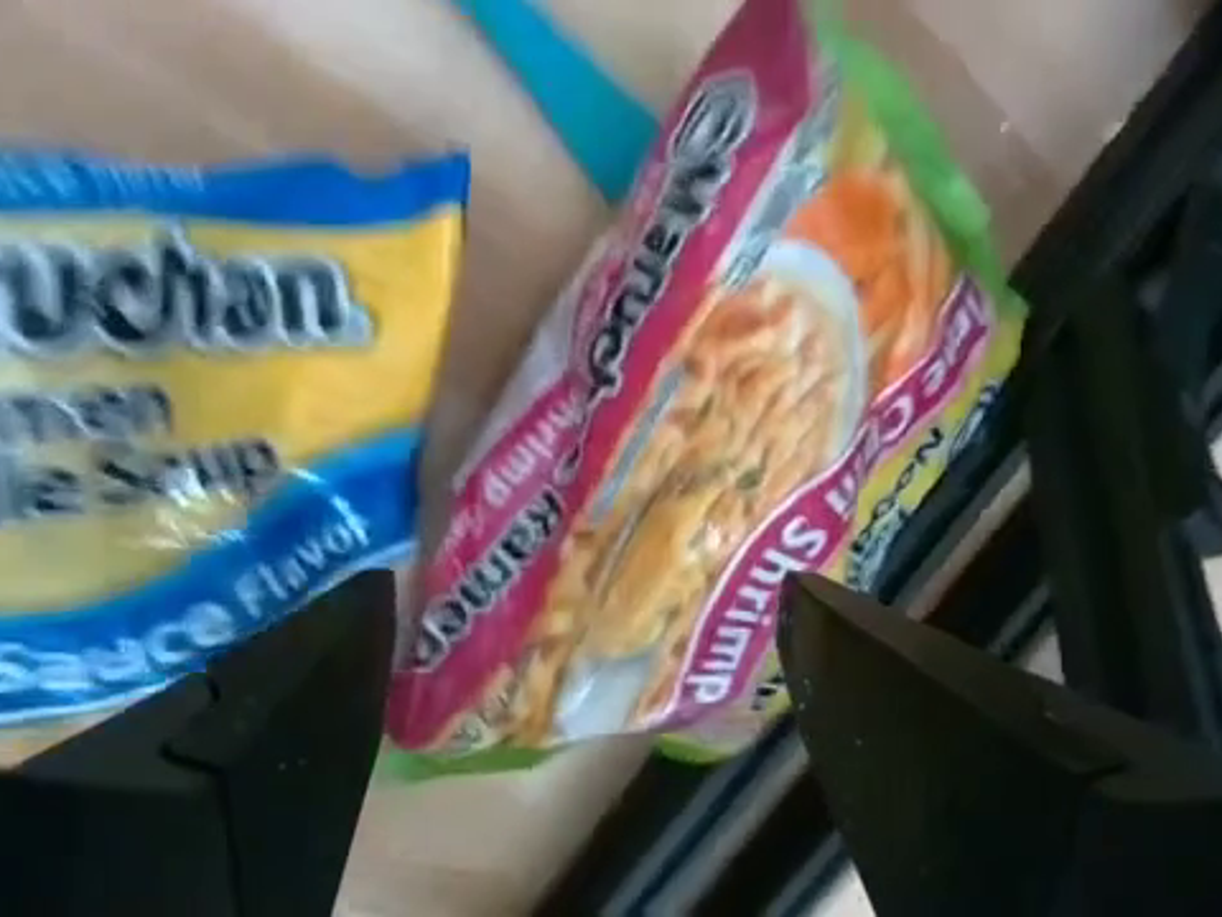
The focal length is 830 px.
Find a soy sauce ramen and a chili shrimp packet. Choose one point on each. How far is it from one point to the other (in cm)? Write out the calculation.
Soy sauce ramen: at (31, 434), depth ≈ 10.6 cm
Chili shrimp packet: at (716, 434), depth ≈ 13.2 cm
Gap across the image ≈ 9.5 cm
Depth gap = 13.2 - 10.6 = 2.6 cm
Straight-line distance = √(gap across the image² + depth gap²) = √(9.5² + 2.6²) = 9.8 cm
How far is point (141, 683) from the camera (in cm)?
12.0
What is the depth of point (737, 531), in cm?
14.3
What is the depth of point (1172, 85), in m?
0.184
